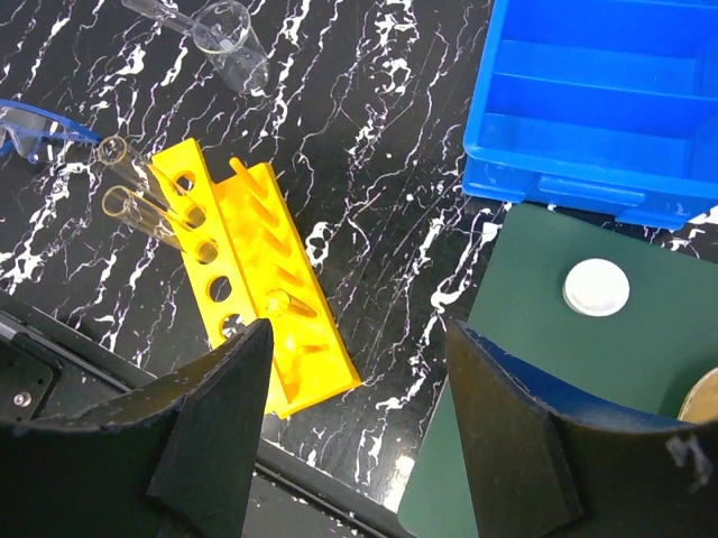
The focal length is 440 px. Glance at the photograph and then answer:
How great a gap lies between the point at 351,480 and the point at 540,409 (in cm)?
33.3

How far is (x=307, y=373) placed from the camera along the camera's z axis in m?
0.384

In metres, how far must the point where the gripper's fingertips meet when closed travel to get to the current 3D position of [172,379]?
0.067

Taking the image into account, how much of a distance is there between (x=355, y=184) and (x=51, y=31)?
0.437 m

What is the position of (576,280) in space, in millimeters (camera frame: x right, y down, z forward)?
(166, 5, 342)

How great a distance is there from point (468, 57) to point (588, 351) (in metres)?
0.305

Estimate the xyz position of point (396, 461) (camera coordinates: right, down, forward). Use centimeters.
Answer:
(2.8, 15.8, 36.9)

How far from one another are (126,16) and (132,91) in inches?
4.18

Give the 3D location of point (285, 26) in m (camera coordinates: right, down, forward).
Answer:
(-0.086, -0.274, 0.482)

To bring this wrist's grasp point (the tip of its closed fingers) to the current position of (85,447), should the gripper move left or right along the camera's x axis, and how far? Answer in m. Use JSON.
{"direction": "left", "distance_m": 0.029}

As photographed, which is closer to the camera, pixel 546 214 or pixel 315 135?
pixel 546 214

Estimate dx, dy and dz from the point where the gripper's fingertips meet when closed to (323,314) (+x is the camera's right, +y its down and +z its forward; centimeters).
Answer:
(-3.3, 1.7, 24.1)

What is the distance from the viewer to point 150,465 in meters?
0.064

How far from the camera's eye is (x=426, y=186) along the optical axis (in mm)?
418

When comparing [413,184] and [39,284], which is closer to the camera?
[413,184]

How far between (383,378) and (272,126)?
27.9 centimetres

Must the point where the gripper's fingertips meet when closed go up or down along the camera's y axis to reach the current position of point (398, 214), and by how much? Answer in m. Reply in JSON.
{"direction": "up", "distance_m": 0.075}

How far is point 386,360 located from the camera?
1.274 ft

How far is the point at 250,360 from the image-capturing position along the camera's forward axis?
4.72 inches

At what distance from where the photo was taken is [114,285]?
0.443 metres

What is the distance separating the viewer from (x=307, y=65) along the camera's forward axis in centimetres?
46.7

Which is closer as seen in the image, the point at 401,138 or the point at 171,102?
the point at 401,138

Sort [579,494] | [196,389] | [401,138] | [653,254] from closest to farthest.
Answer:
1. [579,494]
2. [196,389]
3. [653,254]
4. [401,138]

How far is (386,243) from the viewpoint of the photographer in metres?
0.411

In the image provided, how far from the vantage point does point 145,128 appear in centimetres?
47.9

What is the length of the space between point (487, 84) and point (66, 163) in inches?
17.76

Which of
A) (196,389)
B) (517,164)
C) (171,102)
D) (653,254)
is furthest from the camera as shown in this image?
(171,102)
